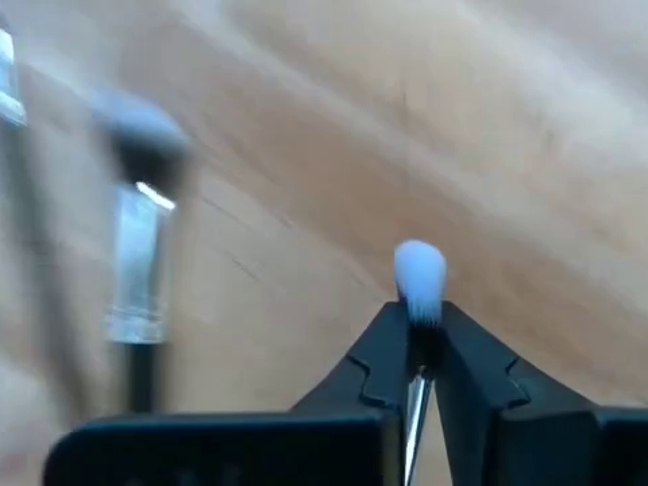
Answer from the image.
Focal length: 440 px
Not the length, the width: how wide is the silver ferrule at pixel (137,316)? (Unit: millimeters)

Around 16 mm

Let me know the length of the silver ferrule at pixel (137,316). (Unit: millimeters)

Around 49 mm

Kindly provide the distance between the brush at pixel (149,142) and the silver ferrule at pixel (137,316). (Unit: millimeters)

Around 54 mm

